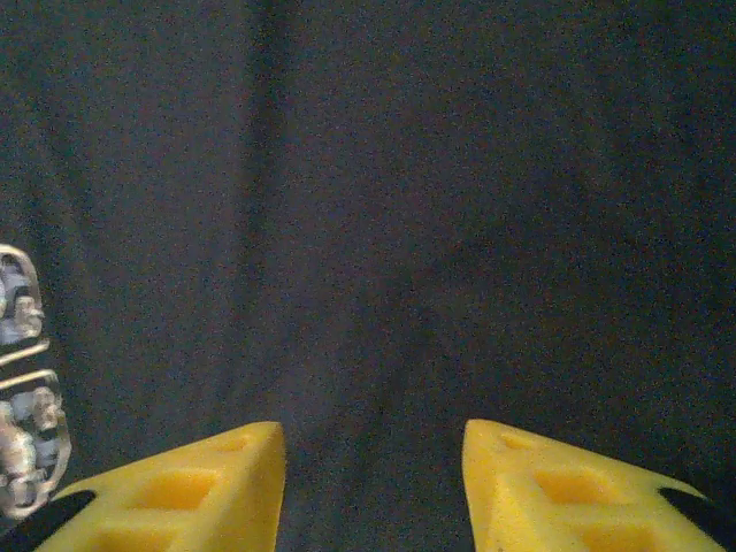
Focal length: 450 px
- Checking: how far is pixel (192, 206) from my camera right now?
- 16.5 cm
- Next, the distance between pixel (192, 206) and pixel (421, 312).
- 9.7 cm
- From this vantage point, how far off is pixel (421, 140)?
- 12.0 cm
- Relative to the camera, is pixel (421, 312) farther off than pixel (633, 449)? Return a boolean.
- true
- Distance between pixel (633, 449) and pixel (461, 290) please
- 5.2 cm
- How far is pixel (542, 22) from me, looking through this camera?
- 10.3 cm
